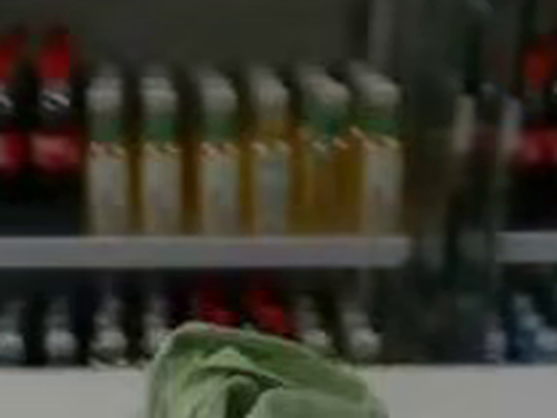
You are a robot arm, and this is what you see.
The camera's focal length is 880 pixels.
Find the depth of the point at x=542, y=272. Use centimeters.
Depth: 145.2 centimeters.
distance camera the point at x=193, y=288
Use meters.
Approximately 1.287 meters.
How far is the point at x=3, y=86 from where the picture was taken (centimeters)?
Approximately 109.5 centimeters.
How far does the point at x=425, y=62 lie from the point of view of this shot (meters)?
Around 1.172 meters.
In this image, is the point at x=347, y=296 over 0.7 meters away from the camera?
yes
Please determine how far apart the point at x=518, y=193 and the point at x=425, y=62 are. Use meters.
About 0.225 meters.
